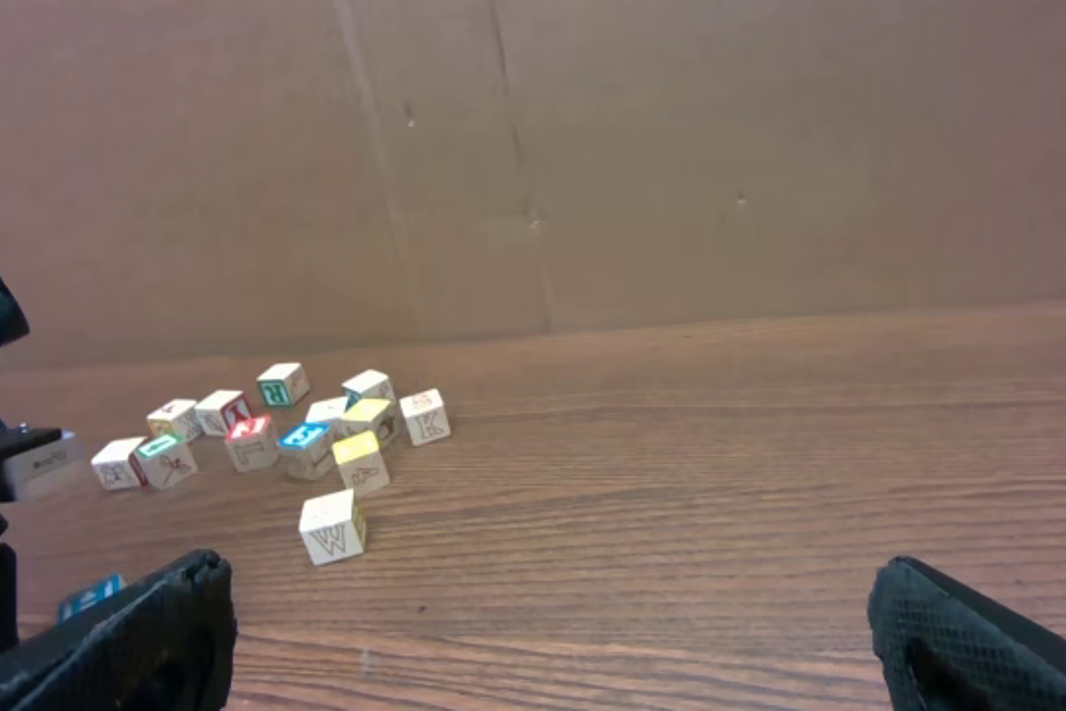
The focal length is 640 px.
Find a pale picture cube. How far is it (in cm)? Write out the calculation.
Pixel: (421, 405)
Endpoints: (418, 393), (432, 438)
Span in the image = sqrt((432 - 418)**2 + (438 - 393)**2) = 47 px
Actual span ~ 3.7 cm
Depth = focal length * actual span / span in the image = 640 * 3.7 / 47 = 50.4 cm
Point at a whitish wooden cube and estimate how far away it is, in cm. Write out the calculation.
Pixel: (332, 516)
Endpoints: (325, 497), (341, 558)
Span in the image = sqrt((341 - 325)**2 + (558 - 497)**2) = 63 px
Actual span ~ 3.8 cm
Depth = focal length * actual span / span in the image = 640 * 3.8 / 63 = 38.6 cm
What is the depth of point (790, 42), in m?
0.510
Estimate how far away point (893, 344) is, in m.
0.525
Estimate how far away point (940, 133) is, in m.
0.517
